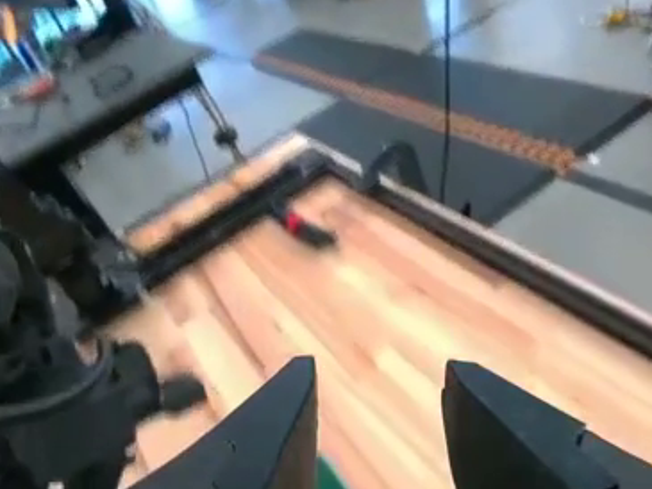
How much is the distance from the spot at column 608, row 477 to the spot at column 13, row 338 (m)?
~0.296 m
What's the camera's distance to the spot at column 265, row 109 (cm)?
~358.4 cm
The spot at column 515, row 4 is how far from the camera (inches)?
~140.9 in
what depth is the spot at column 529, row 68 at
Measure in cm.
~285.8 cm
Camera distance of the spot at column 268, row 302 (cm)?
~67.7 cm
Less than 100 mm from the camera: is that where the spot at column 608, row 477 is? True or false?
True
